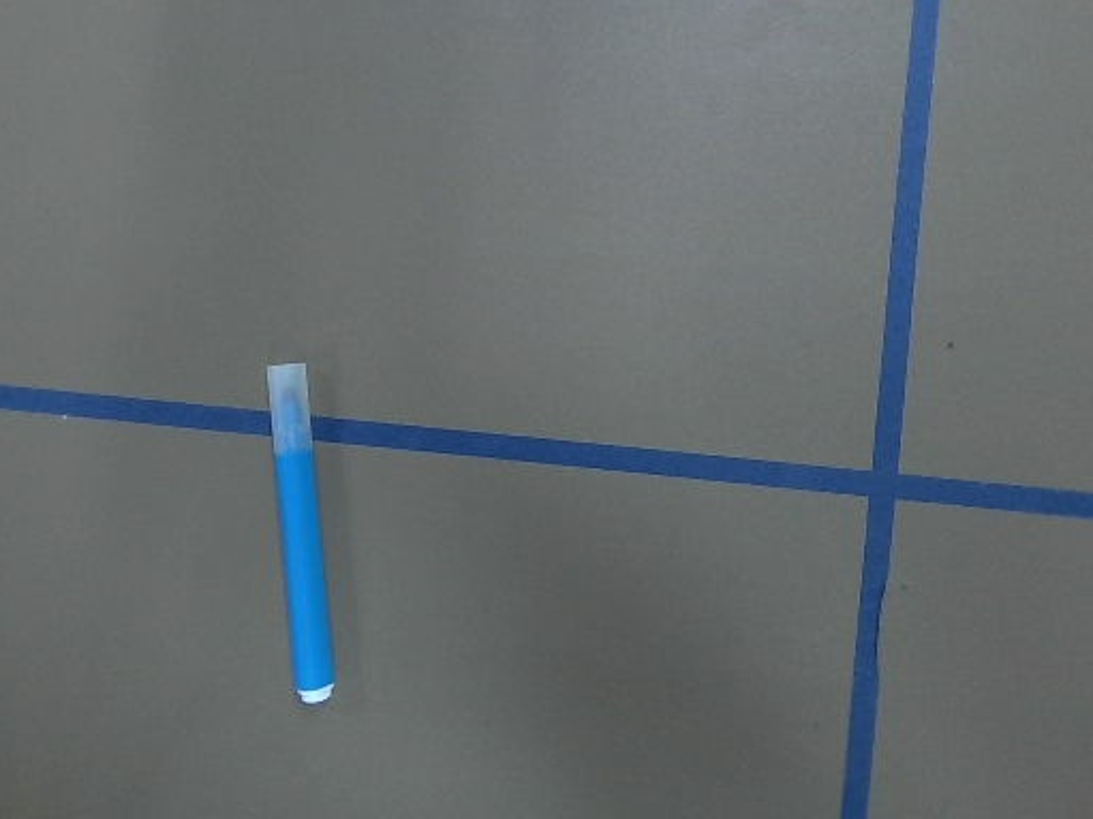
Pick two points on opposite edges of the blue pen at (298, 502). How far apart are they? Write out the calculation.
True size: about 13.3 cm
Endpoints: (285, 364), (317, 702)
Apparent size = sqrt((317 - 285)^2 + (702 - 364)^2) = 340 px
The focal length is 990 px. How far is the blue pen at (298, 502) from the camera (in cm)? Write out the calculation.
Distance from the camera = focal length * true size / apparent size = 990 * 13.3 / 340 = 38.7 cm
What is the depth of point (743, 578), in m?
0.389
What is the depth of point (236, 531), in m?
0.402
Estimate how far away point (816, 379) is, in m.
0.389
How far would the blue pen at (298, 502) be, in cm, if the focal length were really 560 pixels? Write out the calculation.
Distance from the camera = focal length * true size / apparent size = 560 * 13.3 / 340 = 21.9 cm
